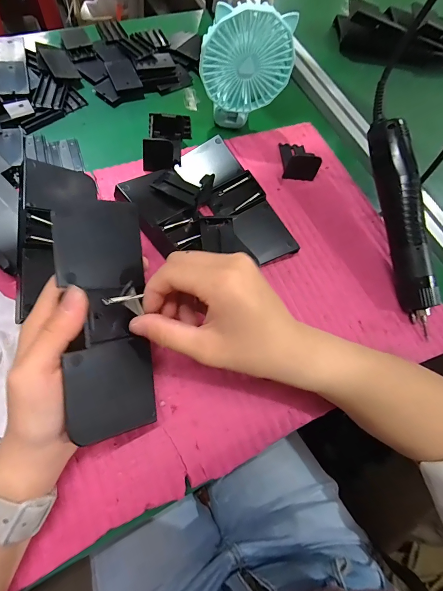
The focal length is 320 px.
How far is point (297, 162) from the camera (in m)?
0.377
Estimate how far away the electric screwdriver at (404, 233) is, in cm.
33.4
